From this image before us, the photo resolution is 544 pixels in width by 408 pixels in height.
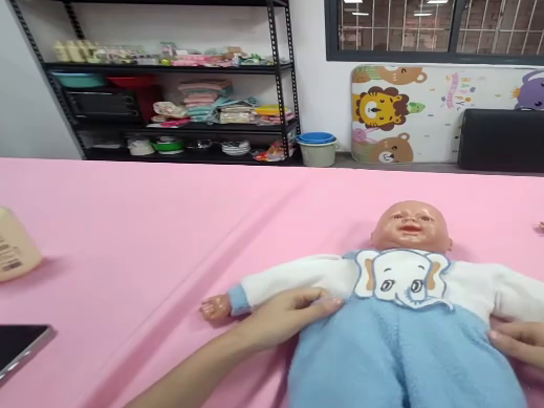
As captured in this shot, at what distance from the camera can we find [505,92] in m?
1.853

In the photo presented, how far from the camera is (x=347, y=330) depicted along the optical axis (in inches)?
13.66

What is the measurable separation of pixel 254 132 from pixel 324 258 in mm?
2106

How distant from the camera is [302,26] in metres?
1.923

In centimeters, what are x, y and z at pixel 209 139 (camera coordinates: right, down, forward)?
(-43.3, -63.1, 260.3)

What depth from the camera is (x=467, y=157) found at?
7.010 feet

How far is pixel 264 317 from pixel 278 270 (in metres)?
0.096

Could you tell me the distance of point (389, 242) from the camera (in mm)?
430

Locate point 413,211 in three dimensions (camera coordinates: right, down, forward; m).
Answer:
(0.195, 0.017, 0.444)

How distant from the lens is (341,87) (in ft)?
6.699

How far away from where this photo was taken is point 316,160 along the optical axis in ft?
7.708

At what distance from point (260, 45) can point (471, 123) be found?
160.4cm

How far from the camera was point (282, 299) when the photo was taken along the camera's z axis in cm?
40.2

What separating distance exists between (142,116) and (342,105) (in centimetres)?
139.4

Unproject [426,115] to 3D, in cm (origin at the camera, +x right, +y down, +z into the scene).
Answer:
(104.0, -79.3, 204.3)

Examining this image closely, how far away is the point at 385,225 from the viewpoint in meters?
0.440
